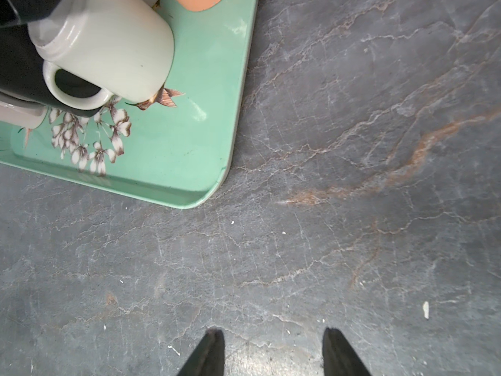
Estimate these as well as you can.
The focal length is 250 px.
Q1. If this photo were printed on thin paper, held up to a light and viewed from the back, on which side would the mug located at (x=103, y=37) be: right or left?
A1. right

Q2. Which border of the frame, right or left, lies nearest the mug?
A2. left

